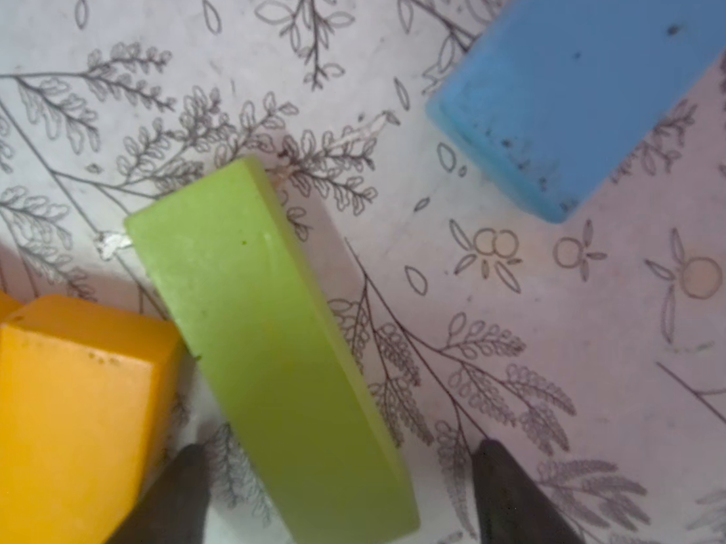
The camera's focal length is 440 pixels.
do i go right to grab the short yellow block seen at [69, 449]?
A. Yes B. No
B. No
